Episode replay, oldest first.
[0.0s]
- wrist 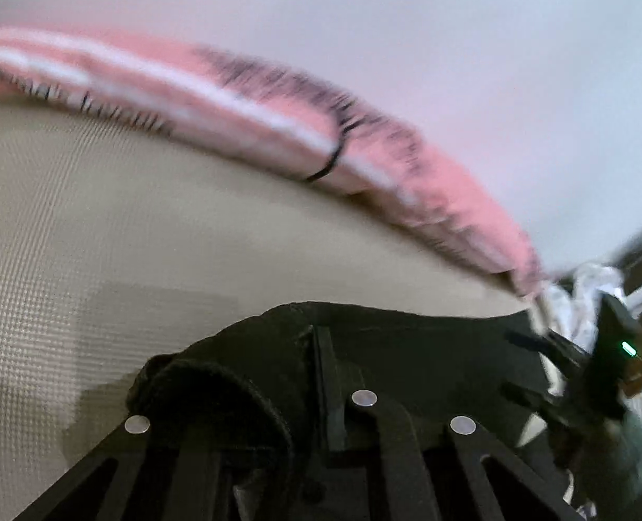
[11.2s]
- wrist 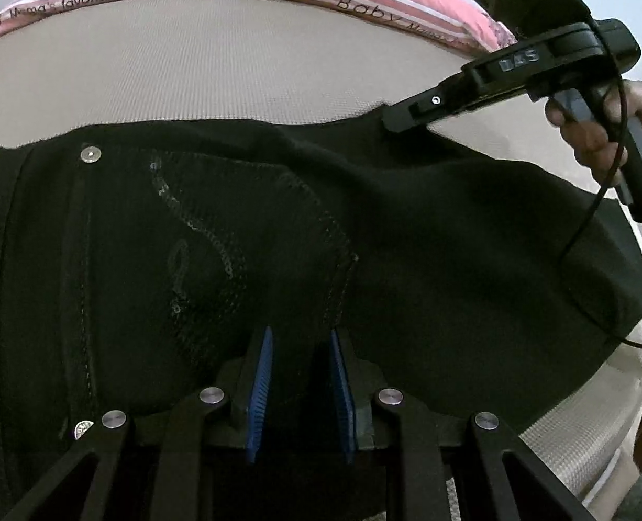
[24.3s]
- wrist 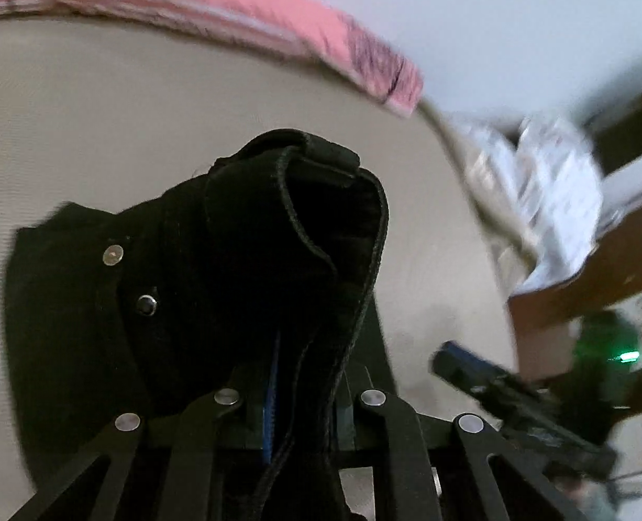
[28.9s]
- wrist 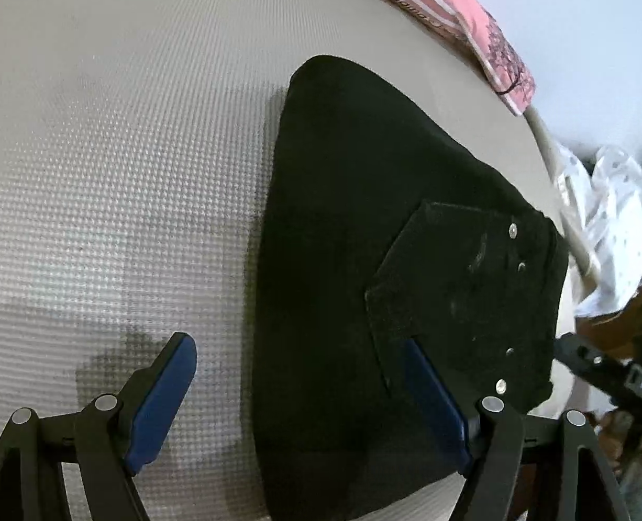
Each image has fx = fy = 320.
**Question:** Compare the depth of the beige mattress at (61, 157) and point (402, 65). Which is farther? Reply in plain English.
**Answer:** point (402, 65)

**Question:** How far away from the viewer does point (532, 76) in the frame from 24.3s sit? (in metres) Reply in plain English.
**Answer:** About 0.69 m from the camera.

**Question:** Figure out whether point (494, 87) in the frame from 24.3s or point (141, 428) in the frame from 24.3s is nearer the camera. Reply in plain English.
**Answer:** That's point (141, 428) in the frame from 24.3s.

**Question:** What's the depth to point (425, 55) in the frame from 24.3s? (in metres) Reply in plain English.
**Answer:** Estimated at 0.62 m.

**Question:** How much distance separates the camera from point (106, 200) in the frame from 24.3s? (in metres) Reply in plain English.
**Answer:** 0.21 m, roughly.

